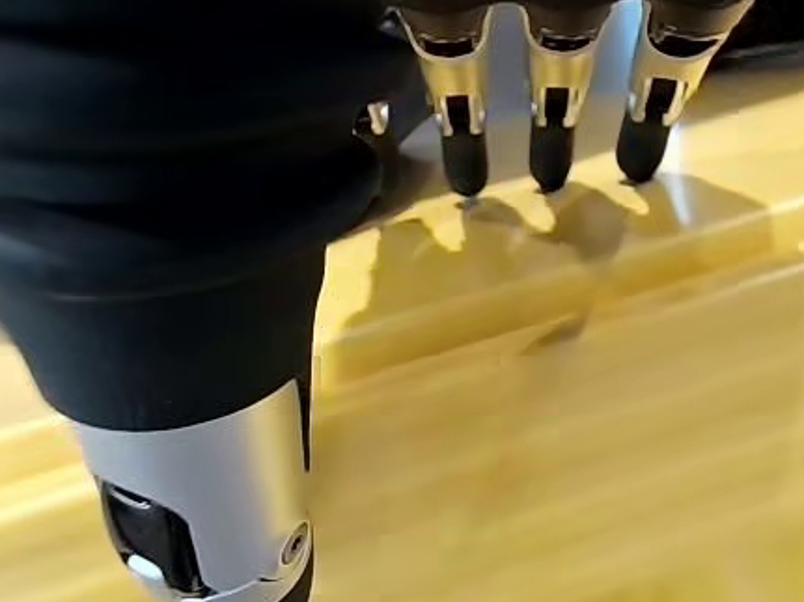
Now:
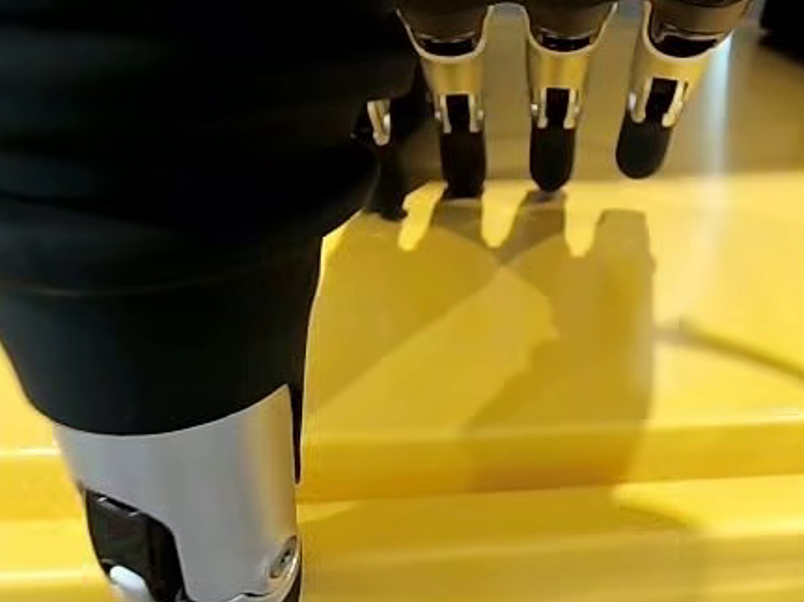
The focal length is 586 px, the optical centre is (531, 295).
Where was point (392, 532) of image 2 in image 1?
[413, 494]
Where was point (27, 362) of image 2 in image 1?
on the gripper
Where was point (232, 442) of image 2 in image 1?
on the gripper
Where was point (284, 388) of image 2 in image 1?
on the gripper
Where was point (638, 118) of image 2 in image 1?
on the gripper
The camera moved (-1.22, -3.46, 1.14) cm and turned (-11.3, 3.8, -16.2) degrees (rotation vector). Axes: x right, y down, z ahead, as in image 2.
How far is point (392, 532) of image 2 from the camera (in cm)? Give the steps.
Same point in image 1: (413, 494)
Lens distortion: small
With the camera's turn undone = (413, 494) rotated by (11.3, -3.8, 16.2) degrees = (344, 331)
Shift in y = 331 - 532 = -201 px
Pixels from centre = 331 - 295 = 36 px
Depth = (focal length * move down - pixels from centre * move ahead) / shift = (586 * (-3.46) - 36 * 1.14) / (-201) = (-2027.56 - 41.04) / (-201) = -2068.6 / (-201) = 10.3 cm
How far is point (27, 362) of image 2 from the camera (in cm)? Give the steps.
Same point in image 1: it moves with the camera, so can't triangulate
Depth by eye ≈ 5.5 cm
